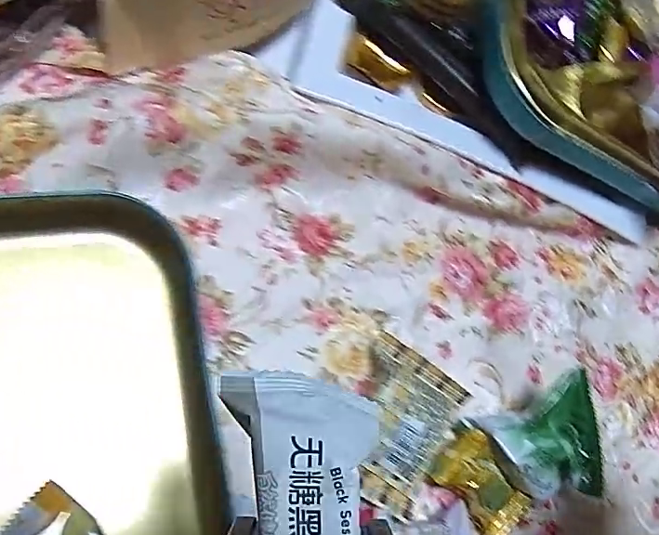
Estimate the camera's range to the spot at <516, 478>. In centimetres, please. 31.3 centimetres, roughly.
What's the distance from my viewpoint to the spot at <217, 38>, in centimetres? Its depth is about 32.7 centimetres.
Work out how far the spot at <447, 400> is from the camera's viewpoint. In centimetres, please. Roughly 31.7 centimetres from the viewpoint.
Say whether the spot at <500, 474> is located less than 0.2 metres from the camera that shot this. No.
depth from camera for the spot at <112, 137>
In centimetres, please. 29.0 centimetres or so.
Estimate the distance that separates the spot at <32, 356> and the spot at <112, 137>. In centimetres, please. About 10.0 centimetres apart.
